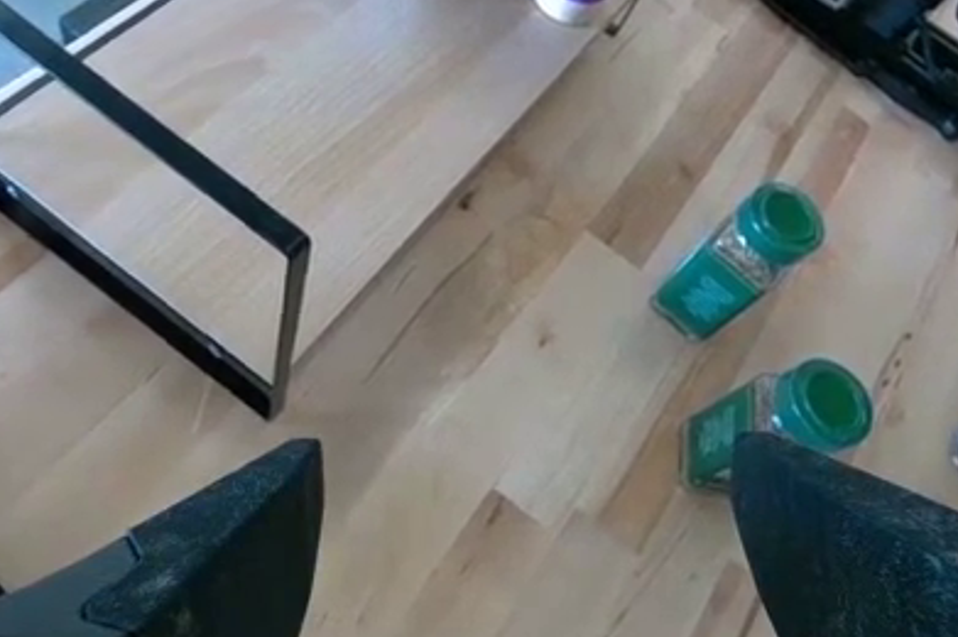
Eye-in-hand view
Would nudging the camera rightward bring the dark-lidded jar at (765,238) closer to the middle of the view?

Yes.

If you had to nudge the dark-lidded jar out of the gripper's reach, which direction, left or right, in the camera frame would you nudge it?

Right.

